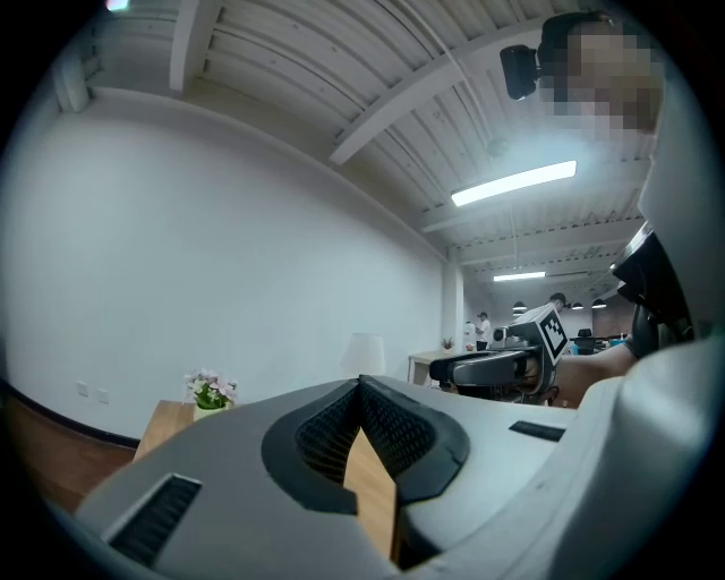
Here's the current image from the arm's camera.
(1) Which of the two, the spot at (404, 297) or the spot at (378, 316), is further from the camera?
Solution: The spot at (404, 297).
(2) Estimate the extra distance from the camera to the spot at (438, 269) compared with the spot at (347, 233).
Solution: Roughly 1.16 m.
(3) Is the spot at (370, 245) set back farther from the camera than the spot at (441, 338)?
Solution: No.
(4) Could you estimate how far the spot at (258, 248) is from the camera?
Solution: Roughly 1.01 m.
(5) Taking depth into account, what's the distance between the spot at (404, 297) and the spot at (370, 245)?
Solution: Roughly 0.75 m.
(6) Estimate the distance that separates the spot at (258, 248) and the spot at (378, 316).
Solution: Roughly 1.20 m.
